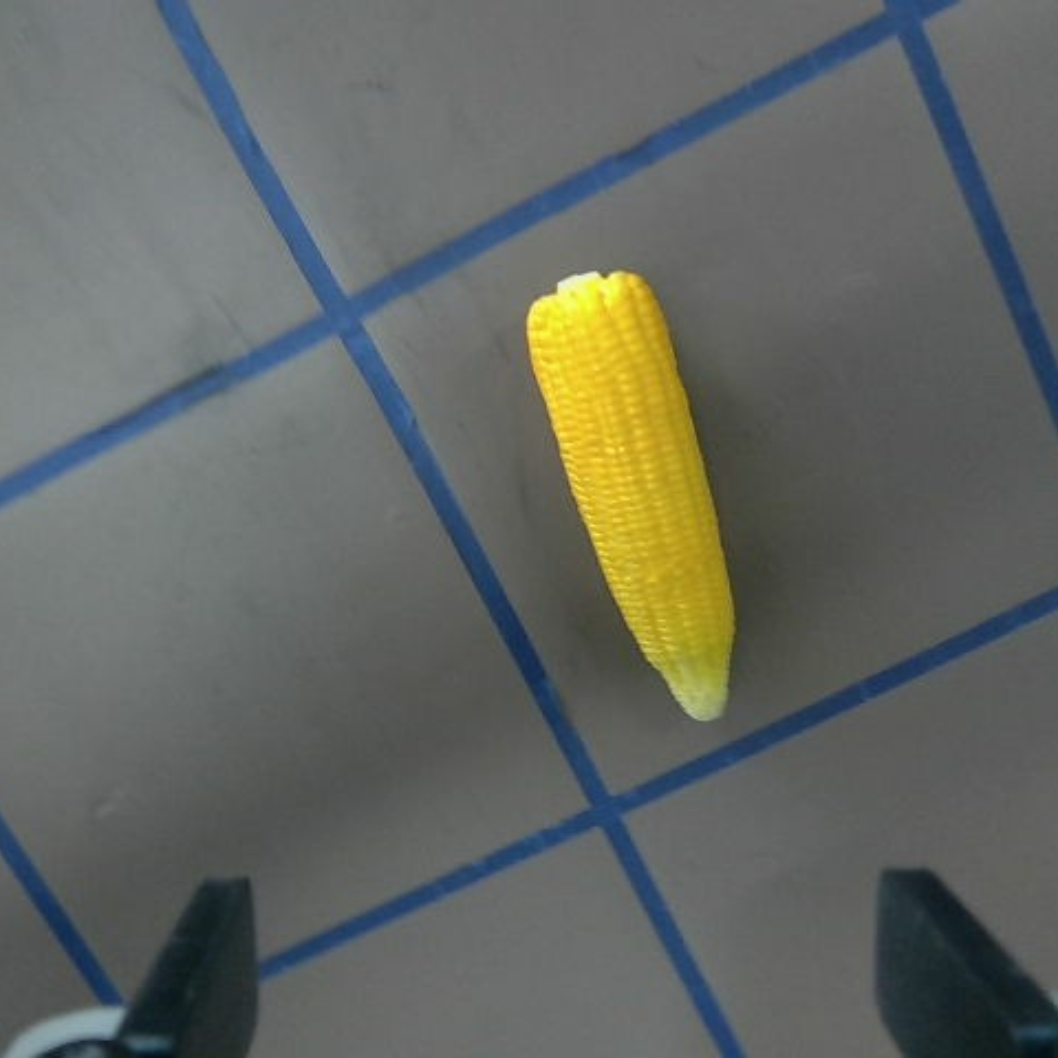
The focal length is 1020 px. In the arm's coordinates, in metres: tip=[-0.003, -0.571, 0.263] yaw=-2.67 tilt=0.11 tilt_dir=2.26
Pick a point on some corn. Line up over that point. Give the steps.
Corn: at (600, 347)
Spot straight below the gripper: (491, 535)
Gap right in the picture ≈ 0.037 m
Gap up in the picture ≈ 0.078 m
Picture right, in the arm's axes = (cos(yaw), sin(yaw)) = (cos(-2.67), sin(-2.67)) = (-0.891, -0.454)
Picture up, in the arm's axes = (-sin(yaw), cos(yaw)) = (0.454, -0.891)
Move = gap right * picture right + gap up * picture up = 0.037 * (-0.891, -0.454) + 0.078 * (0.454, -0.891) = (0.002, -0.086) m
Target = tip + move = (-0.003, -0.571) + (0.002, -0.086) = (-0.001, -0.657) m
Length of the move = sqrt(0.002^2 + (-0.086)^2) = 0.086 m
Already lined up (within 0.02 m)? 0.086 >= 0.02, so no
